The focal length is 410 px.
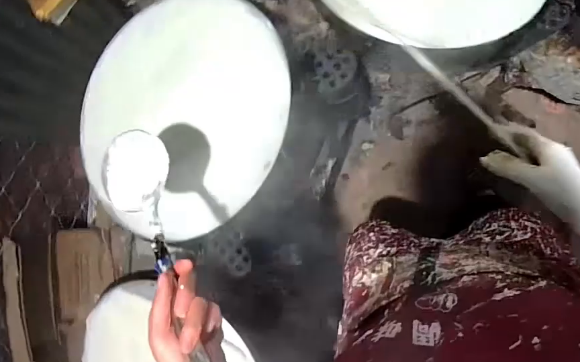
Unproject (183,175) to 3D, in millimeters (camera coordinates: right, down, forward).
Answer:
(-161, -14, 607)

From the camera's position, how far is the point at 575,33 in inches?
25.24

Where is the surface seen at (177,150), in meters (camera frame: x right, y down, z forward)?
(-0.172, -0.051, 0.609)

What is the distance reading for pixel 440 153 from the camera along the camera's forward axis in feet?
4.110

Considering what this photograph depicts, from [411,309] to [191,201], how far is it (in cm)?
37.9

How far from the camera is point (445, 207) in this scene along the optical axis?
1.223 metres

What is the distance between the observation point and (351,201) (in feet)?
4.375

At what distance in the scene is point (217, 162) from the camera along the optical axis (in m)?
0.600

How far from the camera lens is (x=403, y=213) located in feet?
4.328

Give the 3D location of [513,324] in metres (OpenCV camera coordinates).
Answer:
(0.155, 0.100, 0.247)

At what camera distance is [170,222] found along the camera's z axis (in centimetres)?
61.3

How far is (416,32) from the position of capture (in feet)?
1.752

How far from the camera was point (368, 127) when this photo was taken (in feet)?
4.282
